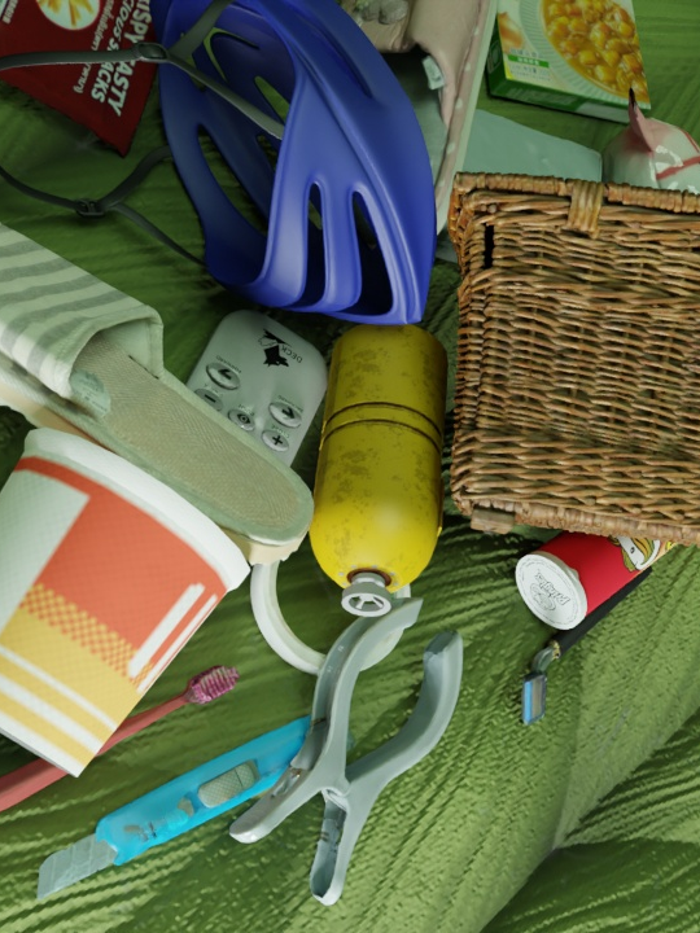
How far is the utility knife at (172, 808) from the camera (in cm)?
61.2
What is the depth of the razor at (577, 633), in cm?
74.6
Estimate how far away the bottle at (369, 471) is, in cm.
65.9
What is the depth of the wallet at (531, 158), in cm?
78.4
